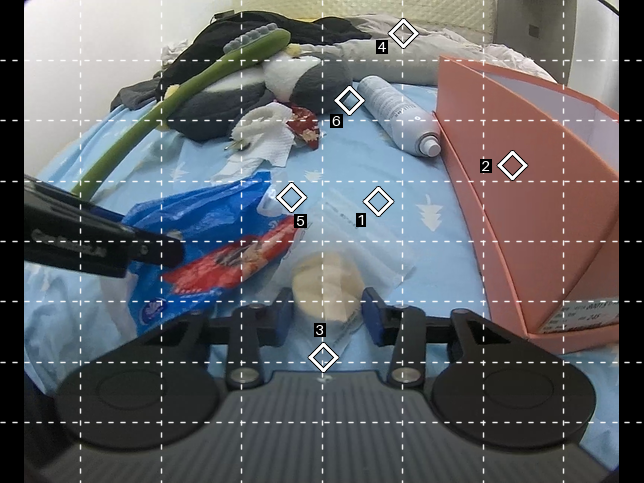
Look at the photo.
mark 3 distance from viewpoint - 0.126 m.
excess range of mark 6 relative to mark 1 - 0.218 m.
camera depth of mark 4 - 0.842 m.
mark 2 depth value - 0.136 m.
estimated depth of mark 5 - 0.254 m.
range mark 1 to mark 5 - 0.080 m.
